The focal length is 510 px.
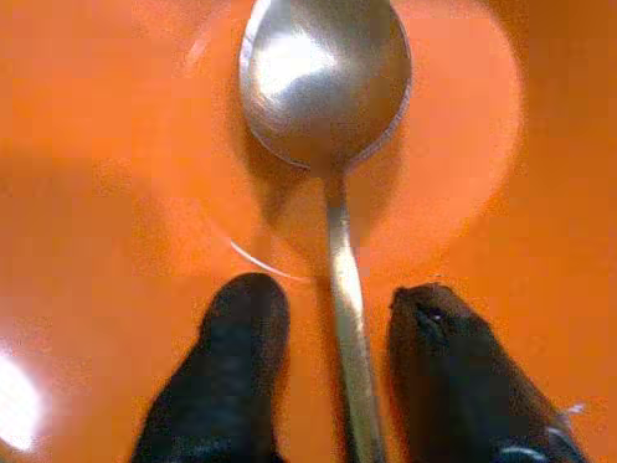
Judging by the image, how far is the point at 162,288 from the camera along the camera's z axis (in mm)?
112

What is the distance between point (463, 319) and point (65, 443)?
0.227 ft

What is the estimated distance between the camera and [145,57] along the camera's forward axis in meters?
0.128

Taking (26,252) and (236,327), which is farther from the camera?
(26,252)

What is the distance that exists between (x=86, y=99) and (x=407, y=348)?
0.320ft

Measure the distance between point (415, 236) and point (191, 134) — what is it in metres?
0.062

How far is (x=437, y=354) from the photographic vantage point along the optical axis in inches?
2.81

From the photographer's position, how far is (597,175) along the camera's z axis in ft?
0.365

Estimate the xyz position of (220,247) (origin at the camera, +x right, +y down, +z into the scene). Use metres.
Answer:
(-0.022, 0.004, 0.123)

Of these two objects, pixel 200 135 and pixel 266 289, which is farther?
pixel 200 135

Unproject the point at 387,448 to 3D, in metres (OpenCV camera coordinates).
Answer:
(0.016, 0.043, 0.098)

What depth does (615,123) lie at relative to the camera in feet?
0.366

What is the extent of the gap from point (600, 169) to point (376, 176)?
0.049m

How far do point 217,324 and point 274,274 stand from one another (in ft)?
0.158

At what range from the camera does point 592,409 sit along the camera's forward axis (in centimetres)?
8.6

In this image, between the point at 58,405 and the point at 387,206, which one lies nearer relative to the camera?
the point at 58,405

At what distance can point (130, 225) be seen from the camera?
119 millimetres

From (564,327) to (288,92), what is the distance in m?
0.085

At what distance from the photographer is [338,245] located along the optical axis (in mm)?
114

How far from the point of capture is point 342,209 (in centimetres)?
11.7

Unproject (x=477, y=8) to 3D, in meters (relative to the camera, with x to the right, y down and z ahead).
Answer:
(0.040, -0.053, 0.123)
